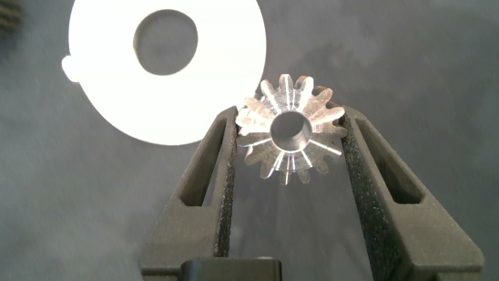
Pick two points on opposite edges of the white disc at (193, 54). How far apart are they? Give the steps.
True span ~ 13.8 cm
Edge pixels: (71, 54), (265, 54)
Span in the image = 265 - 71 = 194 px
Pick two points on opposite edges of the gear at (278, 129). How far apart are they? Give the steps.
True span ~ 3.6 cm
Edge pixels: (239, 131), (338, 126)
Span in the image = sqrt((338 - 239)**2 + (131 - 126)**2) = 99 px
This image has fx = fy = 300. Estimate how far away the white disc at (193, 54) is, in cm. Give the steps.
Distance = focal length * true span / span in the image = 300 * 13.8 / 194 = 21.3 cm
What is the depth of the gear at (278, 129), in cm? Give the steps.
Distance = focal length * true span / span in the image = 300 * 3.6 / 99 = 10.9 cm
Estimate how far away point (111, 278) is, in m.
0.233
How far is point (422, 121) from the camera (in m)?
0.208
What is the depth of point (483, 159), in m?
0.207
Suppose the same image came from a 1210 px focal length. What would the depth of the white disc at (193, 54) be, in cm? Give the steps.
Distance = focal length * true span / span in the image = 1210 * 13.8 / 194 = 86.1 cm
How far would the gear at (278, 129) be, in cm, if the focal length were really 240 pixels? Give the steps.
Distance = focal length * true span / span in the image = 240 * 3.6 / 99 = 8.7 cm
